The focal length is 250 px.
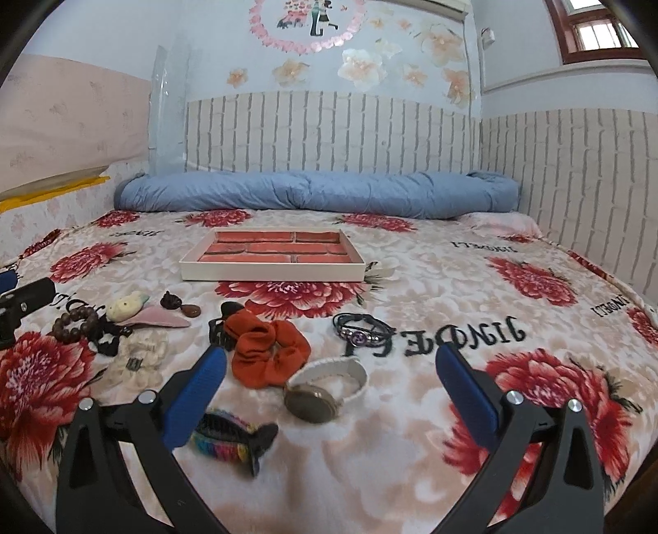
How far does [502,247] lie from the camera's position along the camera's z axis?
73.5cm

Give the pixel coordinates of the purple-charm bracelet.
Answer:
(362, 329)

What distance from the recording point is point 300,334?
0.844 feet

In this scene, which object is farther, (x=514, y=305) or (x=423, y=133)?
(x=423, y=133)

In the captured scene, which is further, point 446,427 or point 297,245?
point 297,245

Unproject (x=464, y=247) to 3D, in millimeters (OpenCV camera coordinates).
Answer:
(401, -64, 683)

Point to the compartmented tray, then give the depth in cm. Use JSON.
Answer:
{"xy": [274, 255], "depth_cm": 53.8}

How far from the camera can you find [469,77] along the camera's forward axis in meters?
1.100

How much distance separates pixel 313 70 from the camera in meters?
1.111

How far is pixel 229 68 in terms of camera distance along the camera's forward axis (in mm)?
1061

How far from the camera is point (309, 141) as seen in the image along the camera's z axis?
1.290 meters

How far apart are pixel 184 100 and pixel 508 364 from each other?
5.981 ft

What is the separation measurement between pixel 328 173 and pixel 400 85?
2.484 ft

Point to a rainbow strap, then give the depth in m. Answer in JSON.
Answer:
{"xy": [230, 440], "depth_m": 0.136}

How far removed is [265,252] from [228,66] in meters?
1.353

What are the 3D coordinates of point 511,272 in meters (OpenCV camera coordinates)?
(0.462, 0.008, 0.526)

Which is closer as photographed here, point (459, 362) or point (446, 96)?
point (459, 362)

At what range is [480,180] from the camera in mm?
983

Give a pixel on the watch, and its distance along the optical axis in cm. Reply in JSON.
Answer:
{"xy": [317, 399], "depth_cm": 17.9}

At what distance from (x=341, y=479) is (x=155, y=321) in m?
0.289

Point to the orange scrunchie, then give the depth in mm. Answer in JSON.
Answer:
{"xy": [267, 353], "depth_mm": 221}

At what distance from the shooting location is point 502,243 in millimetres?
775
